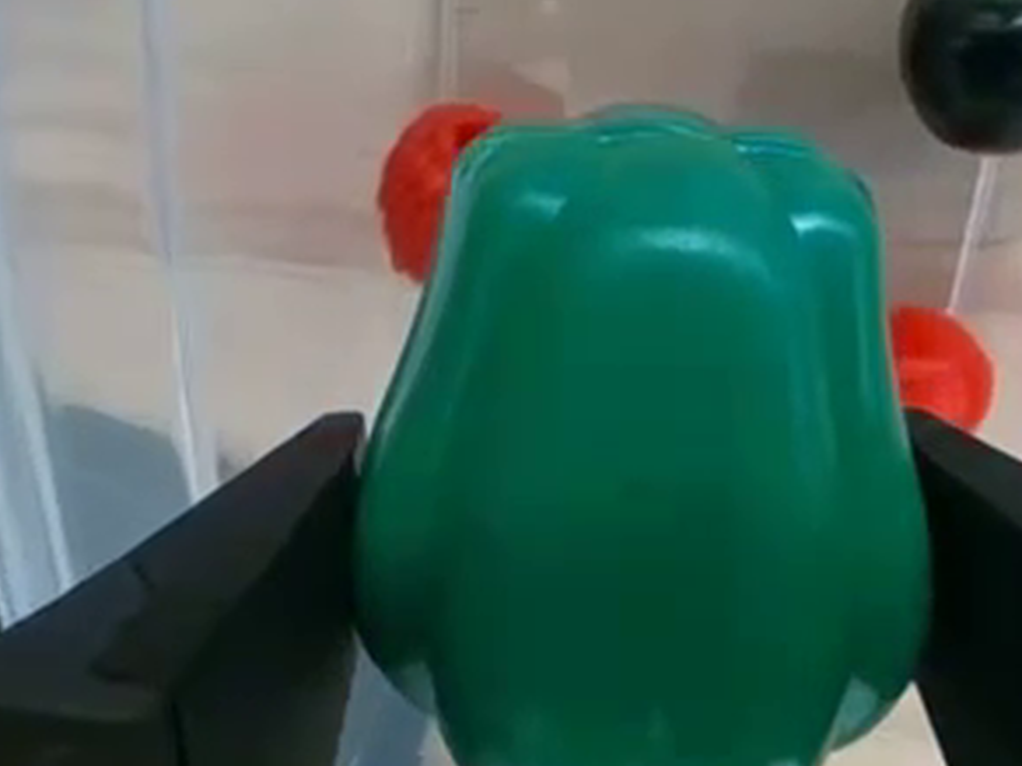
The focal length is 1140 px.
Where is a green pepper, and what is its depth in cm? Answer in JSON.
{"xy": [642, 575], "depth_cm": 7.9}
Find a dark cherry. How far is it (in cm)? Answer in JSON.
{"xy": [1002, 40], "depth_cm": 13.2}
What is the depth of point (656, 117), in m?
0.088
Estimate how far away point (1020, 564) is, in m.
0.078
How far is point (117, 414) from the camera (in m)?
0.209
